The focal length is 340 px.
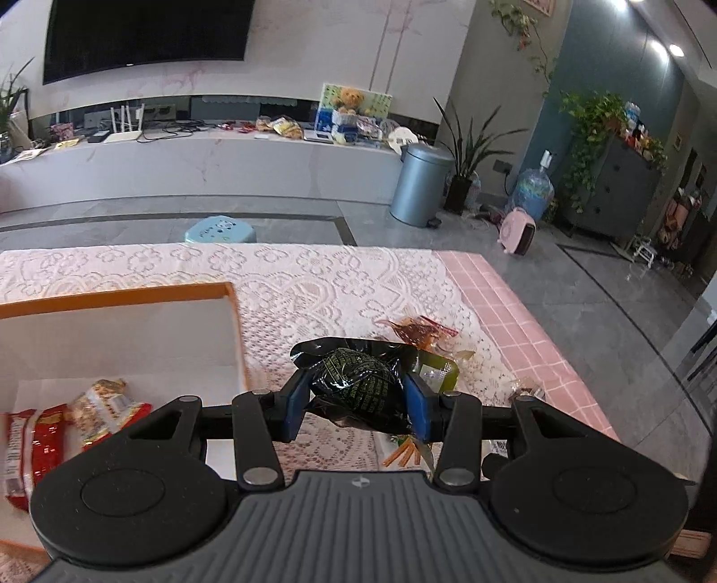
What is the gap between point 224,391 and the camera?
308mm

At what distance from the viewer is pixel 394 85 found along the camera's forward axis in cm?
159.7

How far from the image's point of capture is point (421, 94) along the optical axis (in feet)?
5.449

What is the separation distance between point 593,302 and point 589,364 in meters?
0.607

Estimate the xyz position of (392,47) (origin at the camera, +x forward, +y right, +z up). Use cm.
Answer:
(143.5, 17.6, 137.1)

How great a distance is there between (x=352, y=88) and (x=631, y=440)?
208.1 cm

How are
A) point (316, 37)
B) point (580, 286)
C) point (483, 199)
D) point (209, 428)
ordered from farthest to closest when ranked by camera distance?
point (483, 199)
point (580, 286)
point (316, 37)
point (209, 428)

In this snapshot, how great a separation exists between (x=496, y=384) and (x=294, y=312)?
28.1cm

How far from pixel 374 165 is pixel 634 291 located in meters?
2.112

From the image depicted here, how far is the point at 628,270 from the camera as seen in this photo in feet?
7.262

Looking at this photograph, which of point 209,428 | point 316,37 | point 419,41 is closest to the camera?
point 209,428

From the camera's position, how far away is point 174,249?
18.68 inches

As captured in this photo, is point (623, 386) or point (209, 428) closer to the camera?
point (209, 428)

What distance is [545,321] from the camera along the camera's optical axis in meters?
1.291

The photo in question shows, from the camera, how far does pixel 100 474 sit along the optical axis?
0.155 ft

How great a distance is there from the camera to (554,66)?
1.615 meters

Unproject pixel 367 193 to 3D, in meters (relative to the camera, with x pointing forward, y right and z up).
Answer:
(1.728, 0.039, 0.570)

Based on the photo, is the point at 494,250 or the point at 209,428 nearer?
the point at 209,428

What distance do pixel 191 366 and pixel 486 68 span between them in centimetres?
220.9

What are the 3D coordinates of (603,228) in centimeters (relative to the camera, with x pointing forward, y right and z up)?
(235.7, 216.8, 64.0)

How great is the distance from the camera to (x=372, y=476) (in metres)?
0.062

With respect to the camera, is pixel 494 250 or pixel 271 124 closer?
pixel 271 124

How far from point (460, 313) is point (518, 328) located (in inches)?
4.30
